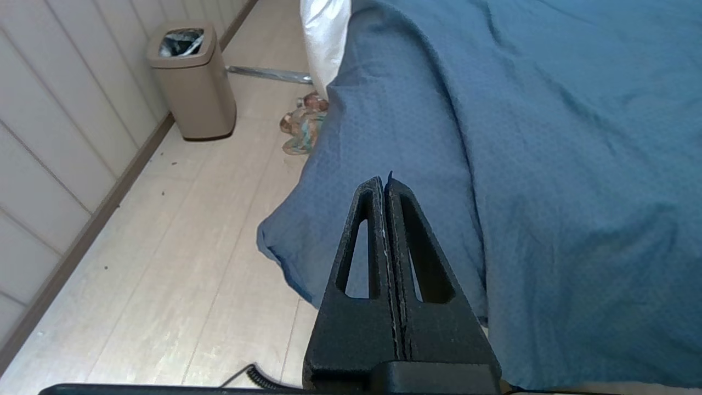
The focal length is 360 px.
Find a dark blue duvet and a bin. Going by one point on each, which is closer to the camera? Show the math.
Dark blue duvet: at (520, 102), depth ≈ 36.8 cm
Bin: at (191, 74), depth ≈ 107.3 cm
Depths: 36.8 < 107.3
Answer: dark blue duvet
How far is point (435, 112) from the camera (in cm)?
36.1
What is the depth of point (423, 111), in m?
0.36
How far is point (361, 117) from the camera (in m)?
0.38
